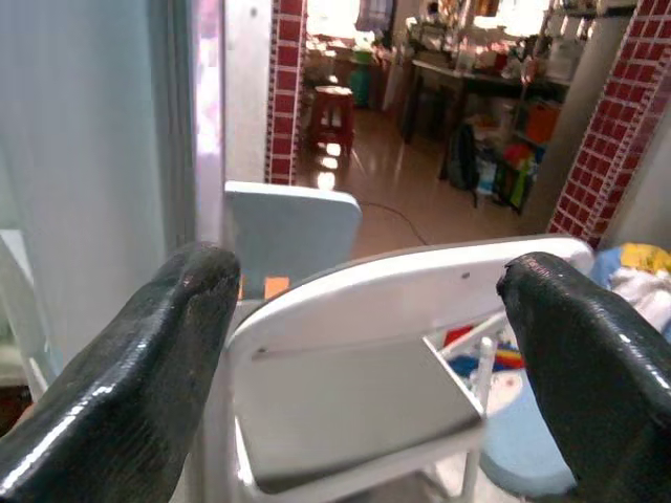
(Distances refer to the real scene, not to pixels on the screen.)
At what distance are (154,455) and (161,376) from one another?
0.012m

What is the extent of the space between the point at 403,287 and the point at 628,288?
3.700 feet

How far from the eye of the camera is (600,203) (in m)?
1.262

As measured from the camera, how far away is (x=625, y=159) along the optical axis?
1.176m

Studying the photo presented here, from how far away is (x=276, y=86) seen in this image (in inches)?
44.99

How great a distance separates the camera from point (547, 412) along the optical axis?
81mm

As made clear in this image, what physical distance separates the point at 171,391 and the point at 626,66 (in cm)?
152.6

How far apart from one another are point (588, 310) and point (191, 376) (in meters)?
0.071

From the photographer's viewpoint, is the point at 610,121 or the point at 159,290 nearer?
the point at 159,290

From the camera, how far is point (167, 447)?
0.065 m

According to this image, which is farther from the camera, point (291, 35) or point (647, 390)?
point (291, 35)

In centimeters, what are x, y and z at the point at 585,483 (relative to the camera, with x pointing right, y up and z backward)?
(4.4, -4.1, -7.0)

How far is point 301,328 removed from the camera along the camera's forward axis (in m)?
0.333

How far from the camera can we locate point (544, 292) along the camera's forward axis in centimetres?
8.4

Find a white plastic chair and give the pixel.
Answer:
(398, 314)

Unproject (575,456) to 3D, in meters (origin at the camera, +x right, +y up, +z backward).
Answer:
(0.043, -0.037, -0.073)

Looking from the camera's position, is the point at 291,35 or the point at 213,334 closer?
the point at 213,334

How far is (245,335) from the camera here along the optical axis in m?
0.330
